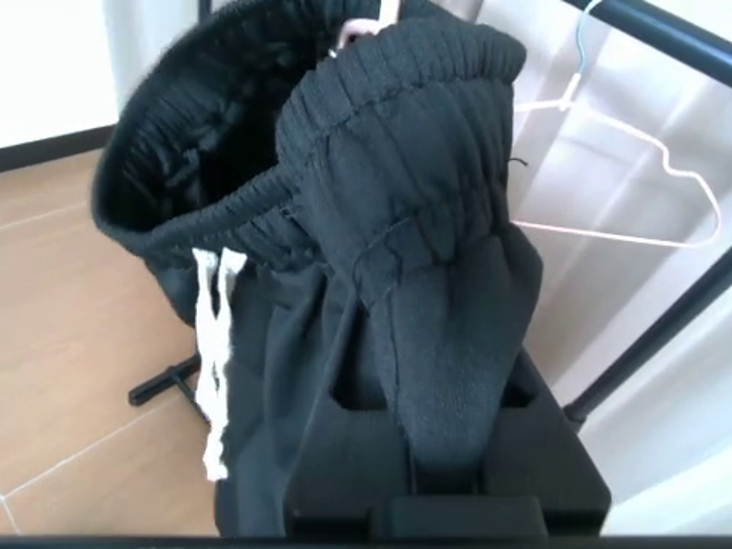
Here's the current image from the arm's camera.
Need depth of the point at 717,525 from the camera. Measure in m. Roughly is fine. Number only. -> 0.76
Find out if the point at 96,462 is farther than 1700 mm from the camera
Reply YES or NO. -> NO
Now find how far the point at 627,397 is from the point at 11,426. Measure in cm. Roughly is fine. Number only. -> 135
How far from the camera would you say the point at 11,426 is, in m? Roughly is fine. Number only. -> 1.17
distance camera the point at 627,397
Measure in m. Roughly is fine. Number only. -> 0.84
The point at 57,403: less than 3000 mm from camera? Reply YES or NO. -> YES
